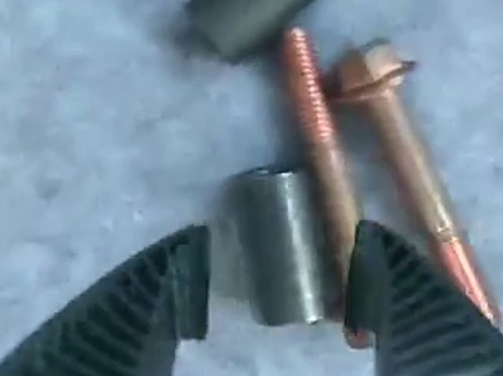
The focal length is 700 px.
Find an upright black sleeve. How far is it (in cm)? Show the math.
Location: (285, 246)
Endpoints: (267, 167), (301, 323)
Apparent size = √((301 - 267)² + (323 - 167)²) = 160 px
Actual size ≈ 3.6 cm
Depth = focal length · actual size / apparent size = 700 · 3.6 / 160 = 15.8 cm
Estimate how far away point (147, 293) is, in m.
0.106
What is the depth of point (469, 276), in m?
0.164
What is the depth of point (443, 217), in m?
0.163
